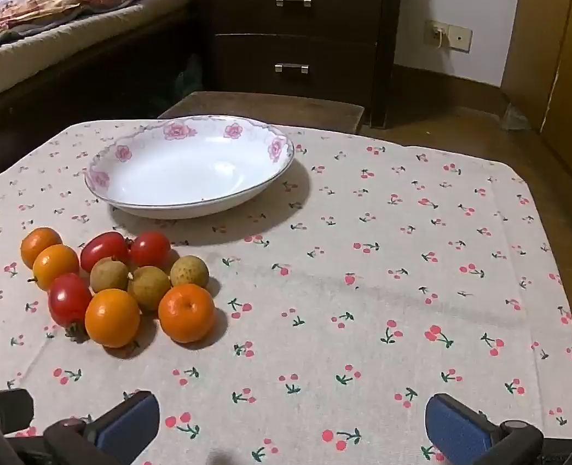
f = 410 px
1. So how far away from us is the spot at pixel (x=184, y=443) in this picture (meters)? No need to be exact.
I'd estimate 0.18 m.
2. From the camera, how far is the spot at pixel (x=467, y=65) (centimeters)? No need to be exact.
I'd say 133 cm.
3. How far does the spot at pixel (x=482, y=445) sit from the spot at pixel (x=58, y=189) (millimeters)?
I'd say 421 mm.
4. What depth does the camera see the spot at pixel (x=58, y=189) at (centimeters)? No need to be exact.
38 cm.
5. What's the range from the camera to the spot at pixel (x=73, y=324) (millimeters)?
It's about 224 mm away.
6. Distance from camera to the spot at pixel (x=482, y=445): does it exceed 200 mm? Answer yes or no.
No
